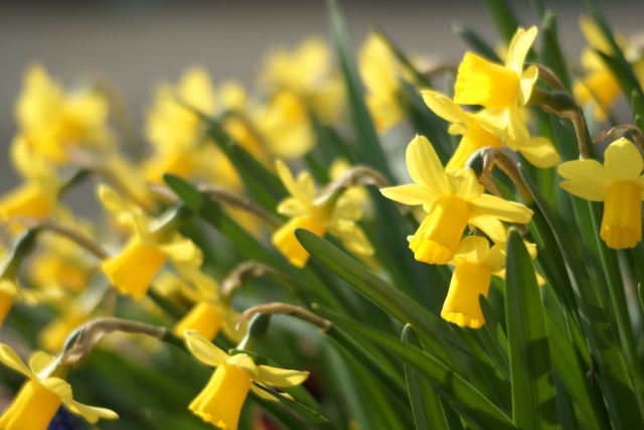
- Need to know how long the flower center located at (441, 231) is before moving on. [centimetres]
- 2.9 cm
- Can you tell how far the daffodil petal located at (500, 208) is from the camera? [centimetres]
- 51.8 cm
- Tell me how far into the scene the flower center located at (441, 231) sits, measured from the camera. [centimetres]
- 52.4 cm
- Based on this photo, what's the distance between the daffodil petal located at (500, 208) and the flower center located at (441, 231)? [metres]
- 0.025 m
